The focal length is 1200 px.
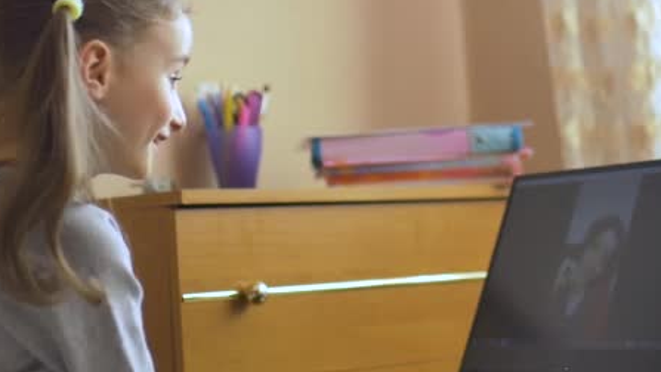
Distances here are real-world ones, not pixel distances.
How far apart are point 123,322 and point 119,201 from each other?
0.76 meters

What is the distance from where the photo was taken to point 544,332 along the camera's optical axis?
127 centimetres

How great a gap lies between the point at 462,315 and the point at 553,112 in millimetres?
617

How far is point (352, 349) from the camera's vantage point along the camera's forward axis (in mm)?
1713

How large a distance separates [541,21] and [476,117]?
24 centimetres

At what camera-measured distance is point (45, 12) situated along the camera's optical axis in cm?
111

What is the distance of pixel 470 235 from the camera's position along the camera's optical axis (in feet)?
6.11

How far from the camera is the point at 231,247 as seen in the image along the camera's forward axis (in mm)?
1630

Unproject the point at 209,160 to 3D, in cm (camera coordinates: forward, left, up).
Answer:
(211, 21, 5)

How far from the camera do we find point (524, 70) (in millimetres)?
2374

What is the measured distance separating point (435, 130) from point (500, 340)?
25.0 inches

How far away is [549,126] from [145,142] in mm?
1281

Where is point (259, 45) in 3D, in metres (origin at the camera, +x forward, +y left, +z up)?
(2.18, 0.13, 0.26)

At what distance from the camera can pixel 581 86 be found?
6.74 ft

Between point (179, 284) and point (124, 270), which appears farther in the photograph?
point (179, 284)

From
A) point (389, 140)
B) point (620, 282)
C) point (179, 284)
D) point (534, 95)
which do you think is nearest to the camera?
point (620, 282)

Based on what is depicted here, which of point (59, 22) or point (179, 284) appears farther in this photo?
point (179, 284)

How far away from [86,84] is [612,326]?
563 millimetres

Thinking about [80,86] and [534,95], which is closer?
[80,86]

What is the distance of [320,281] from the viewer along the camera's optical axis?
170 centimetres

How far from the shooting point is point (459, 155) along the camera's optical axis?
1905 millimetres

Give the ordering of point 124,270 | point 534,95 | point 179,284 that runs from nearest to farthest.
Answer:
point 124,270, point 179,284, point 534,95

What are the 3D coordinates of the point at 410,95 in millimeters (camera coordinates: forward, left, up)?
(2376, -157, 179)
